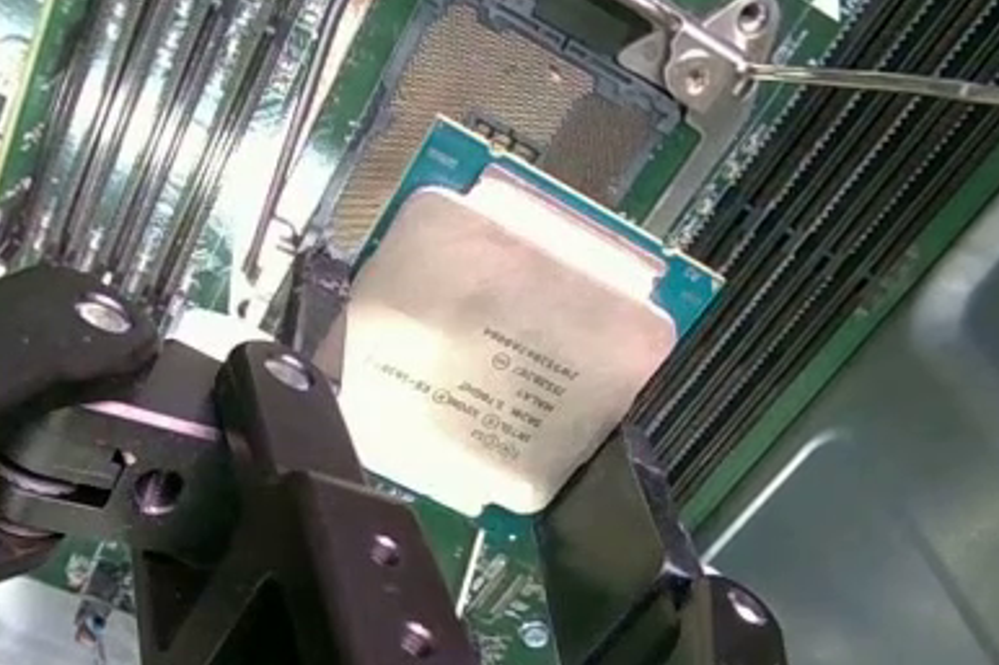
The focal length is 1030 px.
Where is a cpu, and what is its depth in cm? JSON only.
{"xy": [516, 329], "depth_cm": 14.2}
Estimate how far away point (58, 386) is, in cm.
9.4
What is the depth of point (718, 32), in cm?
18.0
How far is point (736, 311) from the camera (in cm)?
20.8
